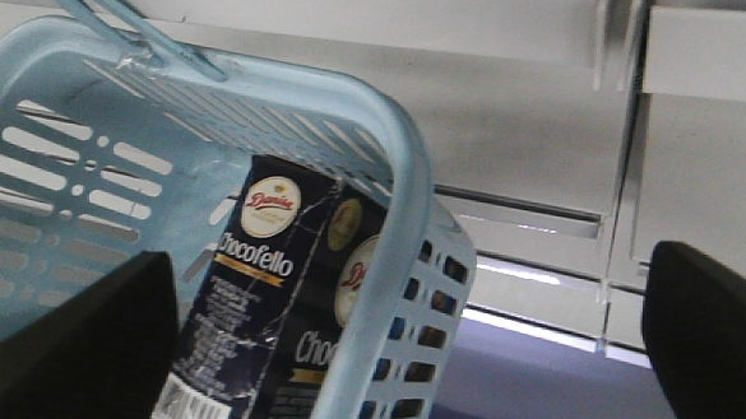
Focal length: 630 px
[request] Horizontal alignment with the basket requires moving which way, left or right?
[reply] left
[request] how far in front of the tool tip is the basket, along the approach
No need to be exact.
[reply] ~274 millimeters
